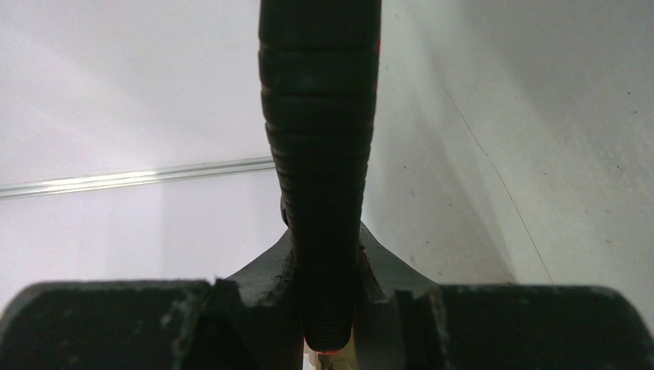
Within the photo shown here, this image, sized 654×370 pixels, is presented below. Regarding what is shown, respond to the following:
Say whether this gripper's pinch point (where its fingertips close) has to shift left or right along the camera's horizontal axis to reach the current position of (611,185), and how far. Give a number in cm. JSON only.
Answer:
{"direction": "right", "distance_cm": 11.1}

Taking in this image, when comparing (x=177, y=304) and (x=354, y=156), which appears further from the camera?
(x=354, y=156)

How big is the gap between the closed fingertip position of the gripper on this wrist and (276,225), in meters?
0.784

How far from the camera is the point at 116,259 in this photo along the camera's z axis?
0.823m

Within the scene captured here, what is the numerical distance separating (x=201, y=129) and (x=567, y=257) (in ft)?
2.523

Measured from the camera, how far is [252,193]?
0.944 meters

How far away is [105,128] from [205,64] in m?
0.295

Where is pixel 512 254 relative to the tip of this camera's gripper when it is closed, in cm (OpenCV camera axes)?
(10.6, 2.2, 4.1)

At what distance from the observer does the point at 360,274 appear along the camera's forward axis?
99mm

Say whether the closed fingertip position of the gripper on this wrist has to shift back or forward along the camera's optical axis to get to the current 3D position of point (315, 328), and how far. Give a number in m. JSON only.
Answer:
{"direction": "back", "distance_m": 0.044}

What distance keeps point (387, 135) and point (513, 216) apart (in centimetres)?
20.4

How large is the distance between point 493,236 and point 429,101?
0.120 m

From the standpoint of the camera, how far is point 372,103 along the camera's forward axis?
65mm

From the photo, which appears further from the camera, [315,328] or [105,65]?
[105,65]

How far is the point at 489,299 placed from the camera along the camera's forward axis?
0.111 ft

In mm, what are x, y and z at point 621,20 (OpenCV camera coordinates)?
(106, -60, 119)

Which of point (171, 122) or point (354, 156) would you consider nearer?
point (354, 156)

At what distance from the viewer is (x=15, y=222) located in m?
0.833

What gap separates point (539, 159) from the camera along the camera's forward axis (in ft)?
0.535

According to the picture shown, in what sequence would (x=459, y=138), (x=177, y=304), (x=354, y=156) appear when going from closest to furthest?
(x=177, y=304) < (x=354, y=156) < (x=459, y=138)

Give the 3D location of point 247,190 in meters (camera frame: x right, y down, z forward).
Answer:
(-0.234, 0.013, 0.949)

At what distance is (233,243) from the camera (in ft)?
2.879

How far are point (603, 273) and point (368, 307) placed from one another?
119mm

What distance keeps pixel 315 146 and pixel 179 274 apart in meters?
0.877

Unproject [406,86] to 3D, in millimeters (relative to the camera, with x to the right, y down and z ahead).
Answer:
(71, -92, 308)

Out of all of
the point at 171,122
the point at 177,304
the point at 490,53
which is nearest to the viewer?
the point at 177,304

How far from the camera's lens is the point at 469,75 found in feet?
0.696
